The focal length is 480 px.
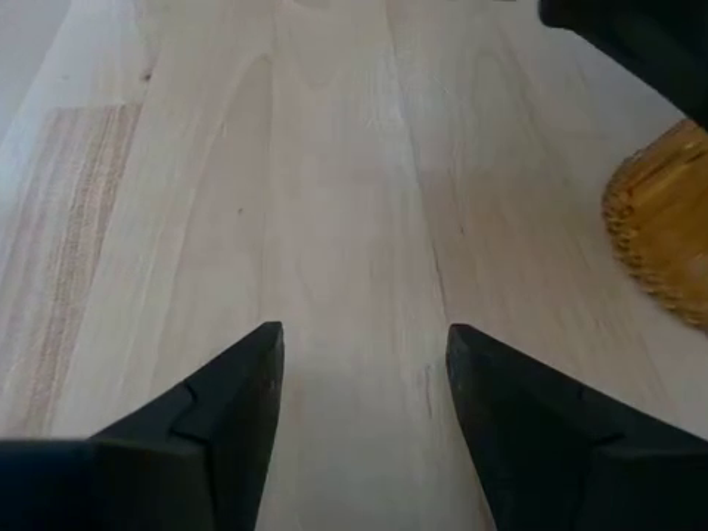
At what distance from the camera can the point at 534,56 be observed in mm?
185

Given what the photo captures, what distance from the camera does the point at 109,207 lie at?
14.2cm

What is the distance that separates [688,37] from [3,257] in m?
0.17

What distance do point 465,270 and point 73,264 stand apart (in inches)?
4.26

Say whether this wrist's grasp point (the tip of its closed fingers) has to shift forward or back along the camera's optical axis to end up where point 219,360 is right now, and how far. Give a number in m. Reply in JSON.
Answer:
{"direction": "back", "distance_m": 0.027}

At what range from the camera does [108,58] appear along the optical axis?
0.19 m

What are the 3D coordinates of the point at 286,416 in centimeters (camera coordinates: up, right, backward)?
(-3.4, -1.5, -10.8)

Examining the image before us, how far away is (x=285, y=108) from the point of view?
168mm

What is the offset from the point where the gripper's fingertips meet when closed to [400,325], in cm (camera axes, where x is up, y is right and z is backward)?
(0.3, 0.7, -1.2)

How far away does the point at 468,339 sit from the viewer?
98 mm

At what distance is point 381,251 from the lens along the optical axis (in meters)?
0.13

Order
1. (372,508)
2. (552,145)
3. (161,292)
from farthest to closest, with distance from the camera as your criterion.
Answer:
(552,145), (161,292), (372,508)

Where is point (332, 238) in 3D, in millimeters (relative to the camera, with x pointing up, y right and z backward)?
(8, -6, -136)

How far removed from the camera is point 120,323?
12.0cm

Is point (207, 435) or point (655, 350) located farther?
point (655, 350)

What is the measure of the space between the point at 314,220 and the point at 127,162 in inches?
2.64

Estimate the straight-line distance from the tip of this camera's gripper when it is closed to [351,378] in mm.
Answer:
10

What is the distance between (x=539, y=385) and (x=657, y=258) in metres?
0.07

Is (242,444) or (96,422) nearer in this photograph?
(242,444)

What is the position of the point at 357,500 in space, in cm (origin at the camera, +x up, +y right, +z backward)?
(-4.8, 0.1, -9.9)

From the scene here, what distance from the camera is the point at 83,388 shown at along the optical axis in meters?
0.11

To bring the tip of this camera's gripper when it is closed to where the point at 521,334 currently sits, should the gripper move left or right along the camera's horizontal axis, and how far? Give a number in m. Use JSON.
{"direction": "right", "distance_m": 0.036}

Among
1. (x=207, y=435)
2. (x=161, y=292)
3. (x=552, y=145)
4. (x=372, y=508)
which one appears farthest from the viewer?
(x=552, y=145)

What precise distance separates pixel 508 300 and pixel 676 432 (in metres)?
0.06

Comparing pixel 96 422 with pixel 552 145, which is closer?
pixel 96 422

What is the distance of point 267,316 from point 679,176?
0.362ft

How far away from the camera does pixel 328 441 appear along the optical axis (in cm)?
10.5
